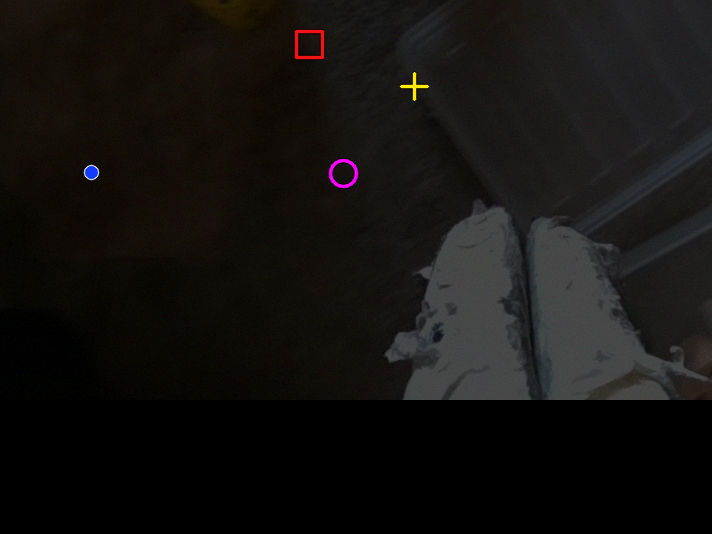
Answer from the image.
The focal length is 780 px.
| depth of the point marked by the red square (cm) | 56.5 |
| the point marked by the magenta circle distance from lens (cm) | 56.9 |
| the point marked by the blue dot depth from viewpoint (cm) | 60.0 |
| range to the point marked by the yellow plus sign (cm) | 55.5 |
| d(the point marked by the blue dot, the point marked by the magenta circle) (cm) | 18.5 |
